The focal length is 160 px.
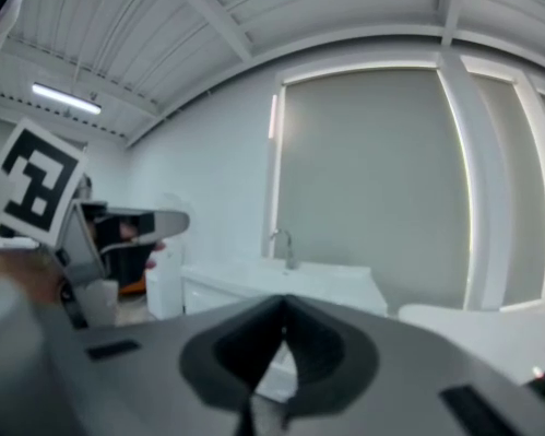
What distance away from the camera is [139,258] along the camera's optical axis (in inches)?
5.55

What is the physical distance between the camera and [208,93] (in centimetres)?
186.3

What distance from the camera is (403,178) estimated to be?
3.076 feet

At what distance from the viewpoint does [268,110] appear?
1338 millimetres

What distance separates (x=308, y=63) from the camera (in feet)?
3.911

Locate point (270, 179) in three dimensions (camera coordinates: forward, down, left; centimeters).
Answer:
(131.7, -31.2, 1.9)

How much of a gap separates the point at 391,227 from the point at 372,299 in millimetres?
664

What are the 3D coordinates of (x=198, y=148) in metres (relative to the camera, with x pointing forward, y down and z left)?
(1.767, -0.815, 0.877)

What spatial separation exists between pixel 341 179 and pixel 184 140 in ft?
6.673

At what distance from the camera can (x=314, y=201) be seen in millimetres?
1247

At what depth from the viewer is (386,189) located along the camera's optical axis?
996 millimetres

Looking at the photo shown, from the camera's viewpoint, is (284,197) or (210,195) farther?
(210,195)

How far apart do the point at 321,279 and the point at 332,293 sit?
0.215 metres

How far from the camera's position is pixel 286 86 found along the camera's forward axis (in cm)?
146.0

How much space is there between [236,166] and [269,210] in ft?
1.684

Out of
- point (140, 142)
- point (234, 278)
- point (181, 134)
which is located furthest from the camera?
point (140, 142)

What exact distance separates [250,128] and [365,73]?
120.1 cm

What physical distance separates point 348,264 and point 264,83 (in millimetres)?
1853

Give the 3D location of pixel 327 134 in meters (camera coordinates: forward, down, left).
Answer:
(1.229, -0.690, -0.446)

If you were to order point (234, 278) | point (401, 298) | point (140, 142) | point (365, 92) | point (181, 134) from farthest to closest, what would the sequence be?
1. point (140, 142)
2. point (181, 134)
3. point (365, 92)
4. point (401, 298)
5. point (234, 278)

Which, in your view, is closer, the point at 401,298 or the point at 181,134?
the point at 401,298

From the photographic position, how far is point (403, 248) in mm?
913
